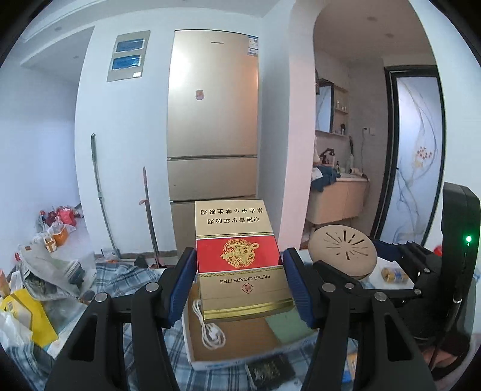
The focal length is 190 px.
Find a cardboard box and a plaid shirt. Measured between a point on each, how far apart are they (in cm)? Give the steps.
Cardboard box: at (243, 281), depth ≈ 10.1 cm
Plaid shirt: at (116, 278), depth ≈ 31.7 cm
Gap in the image plane ≈ 30.4 cm
Depth gap = 31.7 − 10.1 = 21.6 cm
Total distance = √(gap in the image plane² + depth gap²) = √(30.4² + 21.6²) = 37.3 cm
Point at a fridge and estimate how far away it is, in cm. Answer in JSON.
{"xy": [214, 67], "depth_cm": 83.6}
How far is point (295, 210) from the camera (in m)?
1.41
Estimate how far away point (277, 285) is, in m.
0.10
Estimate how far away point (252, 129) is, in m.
1.03
